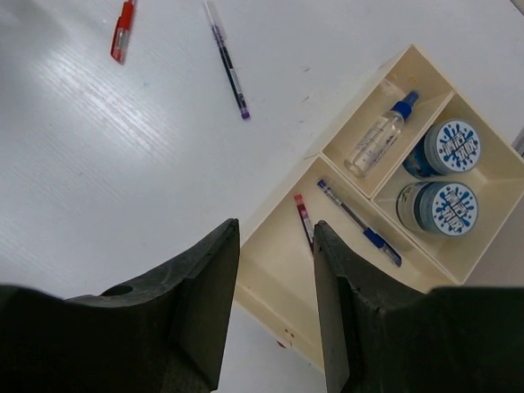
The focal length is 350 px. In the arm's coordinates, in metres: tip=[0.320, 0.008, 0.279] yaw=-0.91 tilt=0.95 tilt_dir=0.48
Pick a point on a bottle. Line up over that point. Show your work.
Bottle: at (379, 137)
Where the gripper would land: (229, 211)
Error right in the image ≈ 0.174 m
Error up in the image ≈ 0.087 m
Image right, in the arm's axes = (cos(yaw), sin(yaw)) = (cos(-0.91), sin(-0.91)) = (0.614, -0.790)
Image up, in the arm's axes = (-sin(yaw), cos(yaw)) = (0.790, 0.614)
Move = error right × image right + error up × image up = 0.174 × (0.614, -0.790) + 0.087 × (0.790, 0.614) = (0.176, -0.084) m
Goal = tip + move = (0.320, 0.008) + (0.176, -0.084) = (0.496, -0.076) m
Length of the move = √(0.176² + (-0.084)²) = 0.195 m
Lined up before the move (within 0.02 m)? 0.195 ≥ 0.02, so no
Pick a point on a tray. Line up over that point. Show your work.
Tray: at (272, 275)
Where the gripper would land: (229, 211)
Error right in the image ≈ 0.052 m
Error up in the image ≈ -0.076 m
Image right, in the arm's axes = (cos(yaw), sin(yaw)) = (cos(-0.91), sin(-0.91)) = (0.614, -0.790)
Image up, in the arm's axes = (-sin(yaw), cos(yaw)) = (0.790, 0.614)
Move = error right × image right + error up × image up = 0.052 × (0.614, -0.790) + (-0.076) × (0.790, 0.614) = (-0.028, -0.088) m
Goal = tip + move = (0.320, 0.008) + (-0.028, -0.088) = (0.292, -0.080) m
Length of the move = √((-0.028)² + (-0.088)²) = 0.092 m
Lined up before the move (within 0.02 m)? 0.092 ≥ 0.02, so no
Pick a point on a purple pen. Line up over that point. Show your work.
Purple pen: at (228, 62)
Where the gripper would land: (229, 211)
Error right in the image ≈ -0.003 m
Error up in the image ≈ 0.172 m
Image right, in the arm's axes = (cos(yaw), sin(yaw)) = (cos(-0.91), sin(-0.91)) = (0.614, -0.790)
Image up, in the arm's axes = (-sin(yaw), cos(yaw)) = (0.790, 0.614)
Move = error right × image right + error up × image up = -0.003 × (0.614, -0.790) + 0.172 × (0.790, 0.614) = (0.134, 0.108) m
Goal = tip + move = (0.320, 0.008) + (0.134, 0.108) = (0.454, 0.116) m
Length of the move = √(0.134² + 0.108²) = 0.172 m
Lined up before the move (within 0.02 m)? 0.172 ≥ 0.02, so no
